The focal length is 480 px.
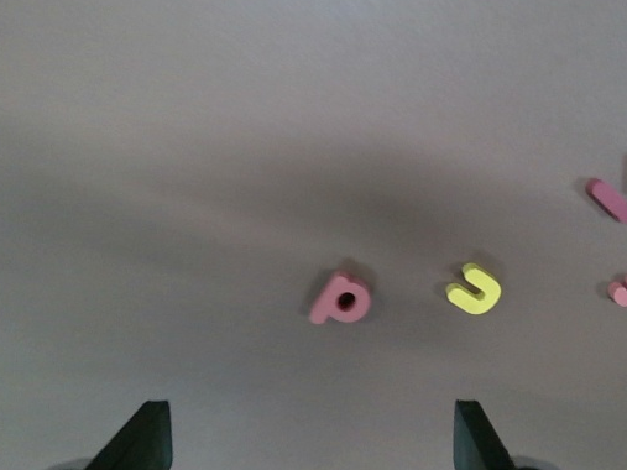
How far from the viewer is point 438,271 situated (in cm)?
25.4

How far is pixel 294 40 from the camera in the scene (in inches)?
8.62

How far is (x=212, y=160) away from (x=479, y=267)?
149 mm

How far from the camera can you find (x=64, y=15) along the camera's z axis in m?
0.22

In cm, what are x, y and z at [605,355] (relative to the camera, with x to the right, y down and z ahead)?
(16.8, 6.9, 26.4)

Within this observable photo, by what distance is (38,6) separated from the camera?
0.732 ft

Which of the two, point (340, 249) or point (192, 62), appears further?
point (340, 249)

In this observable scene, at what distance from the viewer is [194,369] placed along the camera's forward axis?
0.946ft

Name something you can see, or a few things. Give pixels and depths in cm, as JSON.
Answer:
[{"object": "pinkish-red letter", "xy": [338, 296], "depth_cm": 25.6}]

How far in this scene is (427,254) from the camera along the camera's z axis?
0.25 m

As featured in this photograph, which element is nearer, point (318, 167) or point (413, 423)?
point (318, 167)

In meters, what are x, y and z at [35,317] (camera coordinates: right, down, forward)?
(-0.159, 0.047, 0.283)

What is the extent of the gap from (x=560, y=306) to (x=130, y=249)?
0.24 metres

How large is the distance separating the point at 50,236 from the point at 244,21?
0.15 meters

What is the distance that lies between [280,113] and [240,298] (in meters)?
0.10

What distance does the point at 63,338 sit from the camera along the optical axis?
28.7cm

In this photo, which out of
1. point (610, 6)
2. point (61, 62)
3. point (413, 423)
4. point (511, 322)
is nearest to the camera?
point (610, 6)

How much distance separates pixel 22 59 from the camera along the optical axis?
23.2 cm
